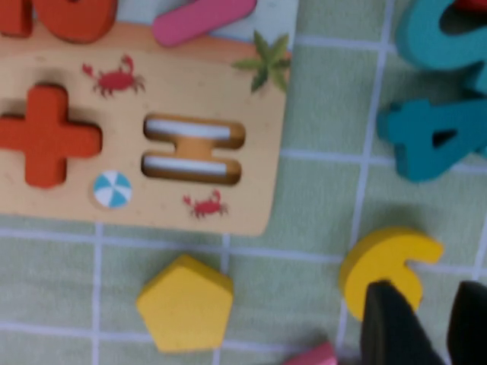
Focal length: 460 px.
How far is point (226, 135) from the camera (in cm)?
16.0
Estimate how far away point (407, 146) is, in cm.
15.2
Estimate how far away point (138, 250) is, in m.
0.170
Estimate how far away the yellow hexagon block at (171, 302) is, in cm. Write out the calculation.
Physical size: about 3.3 cm
Edges: (140, 294), (228, 317)
Size in the image = sqrt((228 - 140)^2 + (317 - 294)^2) = 91 px
Distance from the camera = focal length * physical size / size in the image = 460 * 3.3 / 91 = 16.7 cm
